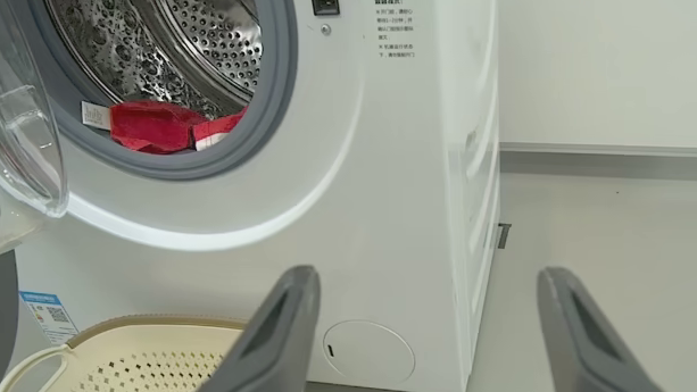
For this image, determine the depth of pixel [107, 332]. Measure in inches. It's about 26.2 inches away.
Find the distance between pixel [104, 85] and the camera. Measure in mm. It's 668 millimeters away.
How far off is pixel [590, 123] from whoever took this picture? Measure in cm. Pixel [590, 123] sits about 105.4 centimeters away.
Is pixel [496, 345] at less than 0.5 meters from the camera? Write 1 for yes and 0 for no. 0
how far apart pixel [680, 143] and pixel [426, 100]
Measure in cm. Just about 77.4 centimeters.
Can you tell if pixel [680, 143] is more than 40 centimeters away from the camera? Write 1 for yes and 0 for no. 1
